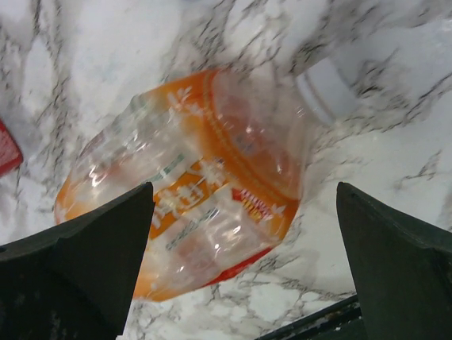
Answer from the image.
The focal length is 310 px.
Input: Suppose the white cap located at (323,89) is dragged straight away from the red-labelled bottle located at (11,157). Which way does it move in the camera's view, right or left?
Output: Right.
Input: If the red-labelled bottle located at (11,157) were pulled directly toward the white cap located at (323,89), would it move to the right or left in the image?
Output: Right.
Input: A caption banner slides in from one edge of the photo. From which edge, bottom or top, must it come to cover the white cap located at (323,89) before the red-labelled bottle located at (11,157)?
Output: Top.
